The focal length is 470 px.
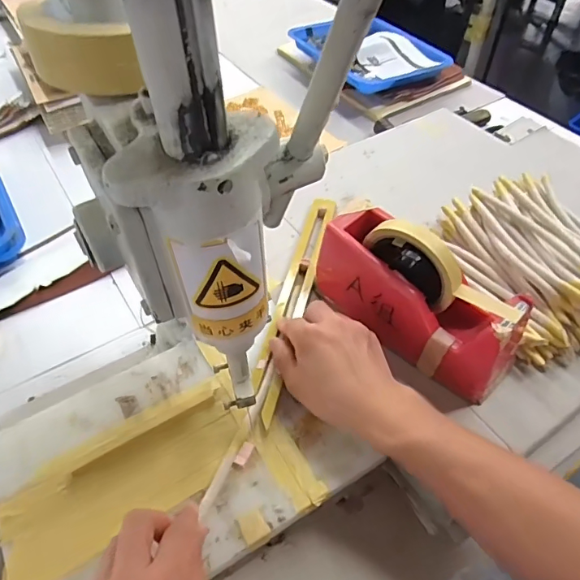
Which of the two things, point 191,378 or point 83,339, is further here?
point 83,339

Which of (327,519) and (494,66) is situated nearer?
(327,519)

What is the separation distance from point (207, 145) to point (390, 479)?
0.35m

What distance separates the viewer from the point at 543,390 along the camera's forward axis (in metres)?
0.43

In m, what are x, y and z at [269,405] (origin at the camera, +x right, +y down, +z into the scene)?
(-0.018, 0.103, 0.415)

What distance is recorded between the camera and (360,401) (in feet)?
1.20

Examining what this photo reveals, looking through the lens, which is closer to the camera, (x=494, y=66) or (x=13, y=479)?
(x=13, y=479)

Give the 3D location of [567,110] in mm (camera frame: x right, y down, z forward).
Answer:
(1082, -702, 1820)

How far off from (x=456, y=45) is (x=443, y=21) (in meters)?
0.12

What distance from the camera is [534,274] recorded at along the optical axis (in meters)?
0.46

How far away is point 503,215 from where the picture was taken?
0.51 m

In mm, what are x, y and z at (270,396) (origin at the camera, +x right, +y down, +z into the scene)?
(-18, 95, 419)

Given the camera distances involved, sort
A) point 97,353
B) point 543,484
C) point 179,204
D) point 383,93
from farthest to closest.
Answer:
point 383,93
point 97,353
point 543,484
point 179,204

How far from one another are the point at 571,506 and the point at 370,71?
2.541ft

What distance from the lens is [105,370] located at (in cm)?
52.1

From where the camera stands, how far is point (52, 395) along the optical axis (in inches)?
19.61

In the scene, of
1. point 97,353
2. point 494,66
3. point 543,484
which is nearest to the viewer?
point 543,484

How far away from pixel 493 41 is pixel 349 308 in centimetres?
183.1

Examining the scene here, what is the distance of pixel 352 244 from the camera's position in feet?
1.41

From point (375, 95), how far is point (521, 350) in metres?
0.57

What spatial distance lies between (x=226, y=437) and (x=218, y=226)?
0.24 m

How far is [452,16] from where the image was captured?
188.4cm

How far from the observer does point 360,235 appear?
43.8 cm
